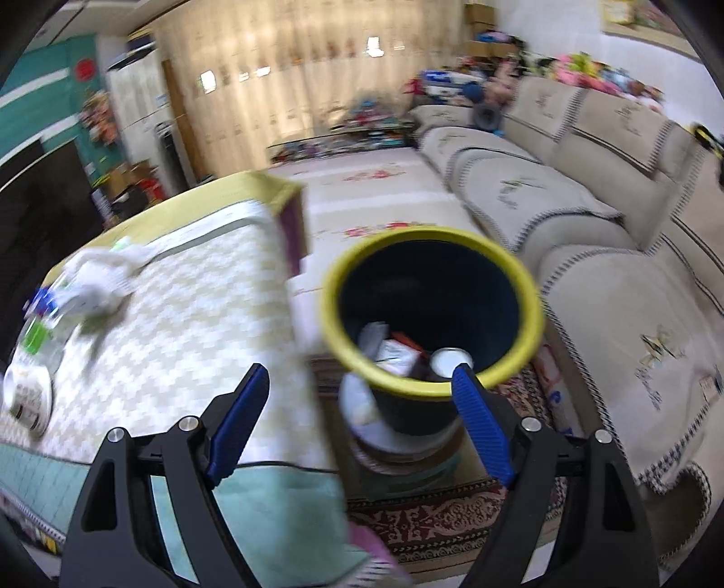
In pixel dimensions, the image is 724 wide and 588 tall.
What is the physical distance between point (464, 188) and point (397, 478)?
1.23 meters

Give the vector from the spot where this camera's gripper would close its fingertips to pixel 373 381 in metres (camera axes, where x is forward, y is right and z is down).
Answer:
(0.089, 0.010, 0.032)

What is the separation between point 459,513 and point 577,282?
2.350 feet

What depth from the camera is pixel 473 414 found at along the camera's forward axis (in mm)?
86

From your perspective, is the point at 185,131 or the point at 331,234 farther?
the point at 185,131

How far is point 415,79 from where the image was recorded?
76.04 inches

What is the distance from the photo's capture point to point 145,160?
1.71 metres

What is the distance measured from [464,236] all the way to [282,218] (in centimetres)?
37.8

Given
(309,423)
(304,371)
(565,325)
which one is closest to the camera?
(309,423)

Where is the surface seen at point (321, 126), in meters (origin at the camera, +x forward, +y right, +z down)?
(2.430, -0.385, -1.729)

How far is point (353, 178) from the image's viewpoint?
68.56 inches

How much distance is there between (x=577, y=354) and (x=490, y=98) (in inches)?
77.95

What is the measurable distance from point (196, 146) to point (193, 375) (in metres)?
3.03

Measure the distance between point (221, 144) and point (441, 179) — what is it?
88.73 inches

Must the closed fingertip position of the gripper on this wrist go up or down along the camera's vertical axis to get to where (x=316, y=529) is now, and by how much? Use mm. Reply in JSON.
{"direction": "down", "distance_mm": 107}

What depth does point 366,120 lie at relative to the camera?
224.1 centimetres

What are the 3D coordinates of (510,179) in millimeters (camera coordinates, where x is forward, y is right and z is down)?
(914, 596, -462)

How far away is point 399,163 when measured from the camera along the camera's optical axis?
6.163ft

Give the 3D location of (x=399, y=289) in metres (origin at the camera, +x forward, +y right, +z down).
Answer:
(0.401, 0.058, -0.010)

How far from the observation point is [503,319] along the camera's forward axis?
304 millimetres

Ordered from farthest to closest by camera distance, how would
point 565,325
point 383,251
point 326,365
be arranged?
point 326,365 > point 565,325 > point 383,251

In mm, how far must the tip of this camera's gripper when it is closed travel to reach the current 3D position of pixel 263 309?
138

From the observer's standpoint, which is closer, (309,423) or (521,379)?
(309,423)

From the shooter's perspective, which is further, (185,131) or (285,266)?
(185,131)

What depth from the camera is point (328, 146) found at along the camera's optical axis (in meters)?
2.25

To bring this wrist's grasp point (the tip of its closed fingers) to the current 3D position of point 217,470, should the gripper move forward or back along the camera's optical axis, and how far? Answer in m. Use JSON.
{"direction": "back", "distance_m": 0.071}

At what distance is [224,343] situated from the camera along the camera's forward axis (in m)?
0.20
